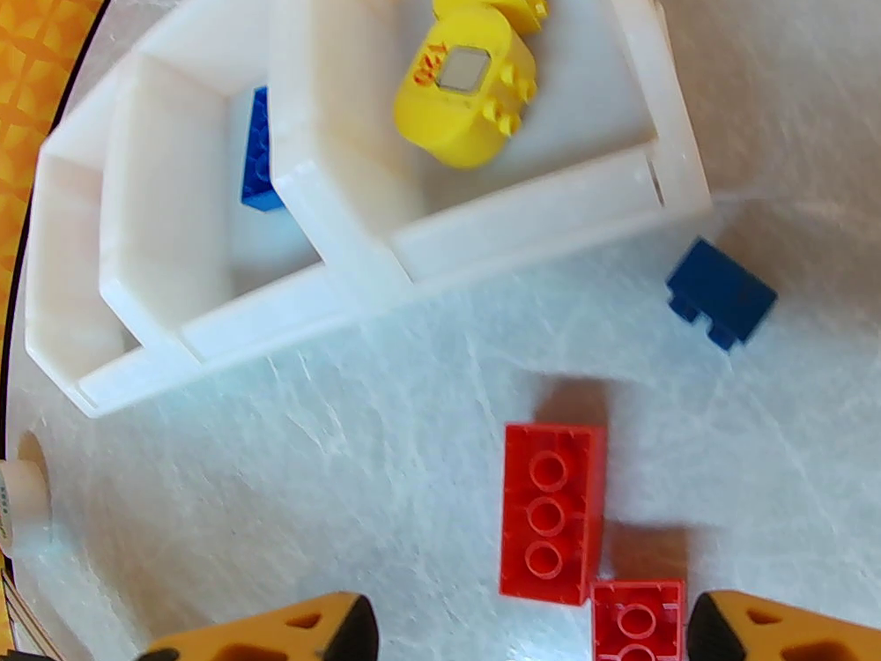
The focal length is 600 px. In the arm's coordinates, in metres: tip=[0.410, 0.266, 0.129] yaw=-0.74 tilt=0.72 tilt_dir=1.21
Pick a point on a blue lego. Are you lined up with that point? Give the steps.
Blue lego: at (720, 291)
Going straight down, the gripper lands at: (630, 502)
Offset right in the picture ≈ 0.035 m
Offset up in the picture ≈ 0.068 m
Picture right, in the arm's axes = (cos(yaw), sin(yaw)) = (cos(-0.74), sin(-0.74)) = (0.738, -0.674)
Picture up, in the arm's axes = (-sin(yaw), cos(yaw)) = (0.674, 0.738)
Move = offset right × picture right + offset up × picture up = 0.035 × (0.738, -0.674) + 0.068 × (0.674, 0.738) = (0.072, 0.027) m
Goal = tip + move = (0.410, 0.266) + (0.072, 0.027) = (0.482, 0.293) m
Length of the move = √(0.072² + 0.027²) = 0.077 m
Lined up (within 0.02 m)? 0.077 ≥ 0.02, so no
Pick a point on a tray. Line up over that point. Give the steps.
Tray: at (514, 224)
Going straight down, the gripper lands at: (630, 502)
Offset right in the picture ≈ -0.030 m
Offset up in the picture ≈ 0.094 m
Picture right, in the arm's axes = (cos(yaw), sin(yaw)) = (cos(-0.74), sin(-0.74)) = (0.738, -0.674)
Picture up, in the arm's axes = (-sin(yaw), cos(yaw)) = (0.674, 0.738)
Move = offset right × picture right + offset up × picture up = -0.030 × (0.738, -0.674) + 0.094 × (0.674, 0.738) = (0.041, 0.090) m
Goal = tip + move = (0.410, 0.266) + (0.041, 0.090) = (0.451, 0.356) m
Length of the move = √(0.041² + 0.090²) = 0.099 m
Lined up already (within 0.02 m)? 0.099 ≥ 0.02, so no
